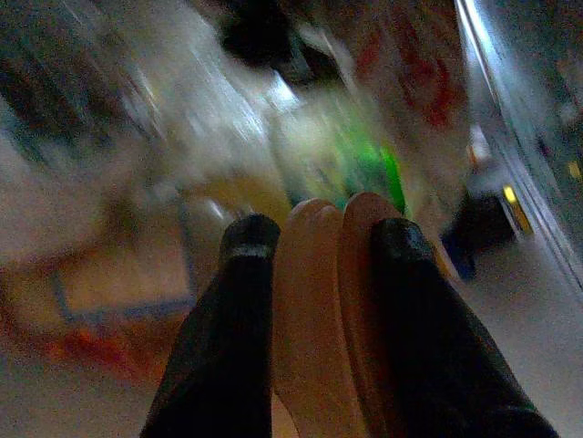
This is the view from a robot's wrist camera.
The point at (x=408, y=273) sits three inches from the camera.
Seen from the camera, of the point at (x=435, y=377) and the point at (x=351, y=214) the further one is the point at (x=351, y=214).
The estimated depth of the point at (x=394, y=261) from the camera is three inches.
